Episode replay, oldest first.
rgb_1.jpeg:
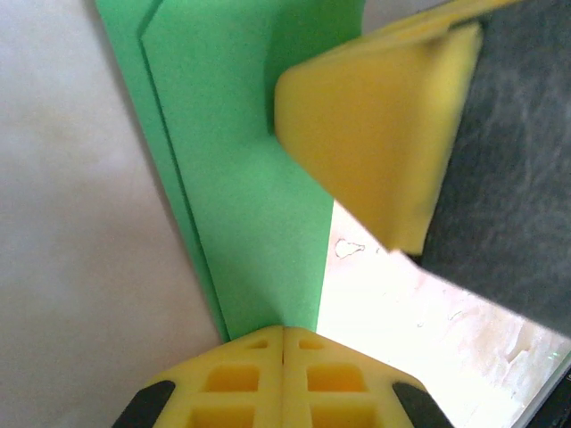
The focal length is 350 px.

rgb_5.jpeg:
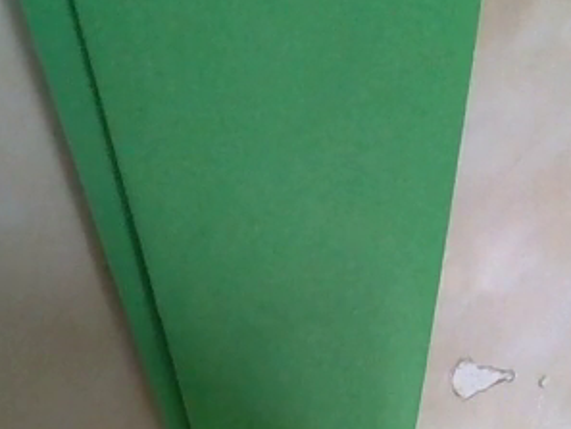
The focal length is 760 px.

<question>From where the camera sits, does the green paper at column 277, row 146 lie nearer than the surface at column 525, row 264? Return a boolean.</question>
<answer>True</answer>
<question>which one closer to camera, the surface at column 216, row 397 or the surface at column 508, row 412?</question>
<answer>surface at column 216, row 397</answer>
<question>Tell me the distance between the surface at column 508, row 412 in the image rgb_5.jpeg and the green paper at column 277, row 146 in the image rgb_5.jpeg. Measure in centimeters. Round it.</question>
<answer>6</answer>
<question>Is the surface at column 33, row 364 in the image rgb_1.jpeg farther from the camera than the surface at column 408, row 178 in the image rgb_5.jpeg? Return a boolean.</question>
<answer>False</answer>
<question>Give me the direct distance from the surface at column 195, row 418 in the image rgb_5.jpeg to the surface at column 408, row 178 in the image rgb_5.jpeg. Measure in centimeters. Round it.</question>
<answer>4</answer>
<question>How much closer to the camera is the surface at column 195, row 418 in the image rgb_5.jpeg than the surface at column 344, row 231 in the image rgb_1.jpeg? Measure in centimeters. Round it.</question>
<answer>2</answer>
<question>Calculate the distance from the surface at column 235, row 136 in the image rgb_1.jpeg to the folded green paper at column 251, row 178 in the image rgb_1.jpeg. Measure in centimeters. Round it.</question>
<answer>1</answer>
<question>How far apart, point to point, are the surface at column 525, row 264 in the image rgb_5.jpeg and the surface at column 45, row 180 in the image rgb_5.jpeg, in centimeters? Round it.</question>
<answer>7</answer>
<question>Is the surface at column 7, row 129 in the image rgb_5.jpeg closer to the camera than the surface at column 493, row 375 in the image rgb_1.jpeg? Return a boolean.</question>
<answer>True</answer>
